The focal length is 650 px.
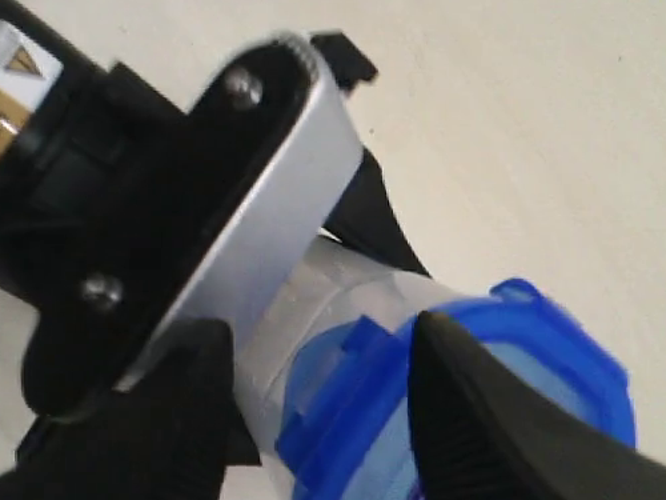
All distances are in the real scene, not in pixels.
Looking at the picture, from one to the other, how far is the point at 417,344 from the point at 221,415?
0.035 meters

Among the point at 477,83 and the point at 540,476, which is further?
the point at 477,83

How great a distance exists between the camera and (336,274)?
0.148m

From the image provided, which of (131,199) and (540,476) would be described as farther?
(131,199)

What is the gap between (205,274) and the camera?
0.110 metres

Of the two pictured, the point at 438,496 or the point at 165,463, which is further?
the point at 438,496

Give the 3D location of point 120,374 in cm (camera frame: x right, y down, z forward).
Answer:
(-3.6, 2.1, 11.0)

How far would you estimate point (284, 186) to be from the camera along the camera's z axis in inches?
4.44

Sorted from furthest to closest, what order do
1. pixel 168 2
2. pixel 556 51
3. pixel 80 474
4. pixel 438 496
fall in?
pixel 556 51
pixel 168 2
pixel 438 496
pixel 80 474

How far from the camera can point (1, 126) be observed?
13.6 centimetres

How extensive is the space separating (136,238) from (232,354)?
0.027m

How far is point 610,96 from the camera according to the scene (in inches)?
15.31

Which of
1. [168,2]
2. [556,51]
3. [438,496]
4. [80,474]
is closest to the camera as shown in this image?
[80,474]

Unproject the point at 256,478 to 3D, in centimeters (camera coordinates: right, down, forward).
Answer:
(-3.6, 10.6, 31.2)

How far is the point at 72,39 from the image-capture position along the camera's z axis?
310 millimetres

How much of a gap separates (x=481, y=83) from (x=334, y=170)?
271 millimetres

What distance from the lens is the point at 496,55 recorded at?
0.372m

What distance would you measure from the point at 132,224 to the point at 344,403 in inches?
1.98

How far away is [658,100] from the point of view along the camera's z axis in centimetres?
39.8

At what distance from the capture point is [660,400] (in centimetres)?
37.5

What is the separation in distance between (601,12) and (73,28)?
298 mm

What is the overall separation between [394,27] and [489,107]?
2.70 inches

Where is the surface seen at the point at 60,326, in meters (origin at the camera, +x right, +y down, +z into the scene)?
(-0.049, 0.014, 0.118)
